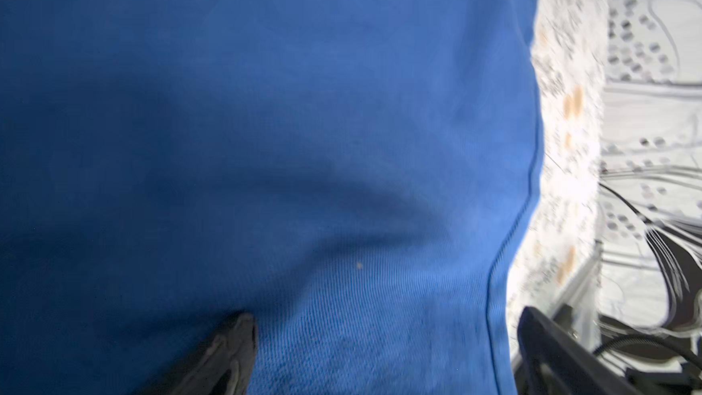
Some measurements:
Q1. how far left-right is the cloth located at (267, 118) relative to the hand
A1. left by 4cm

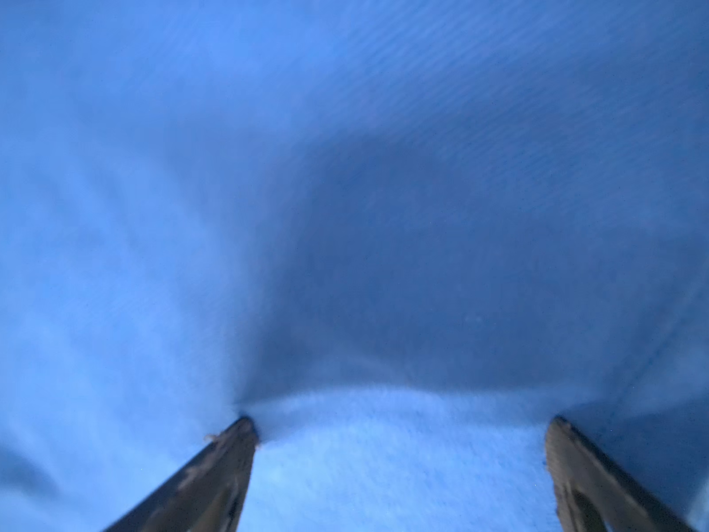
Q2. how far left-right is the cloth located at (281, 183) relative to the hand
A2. left by 3cm

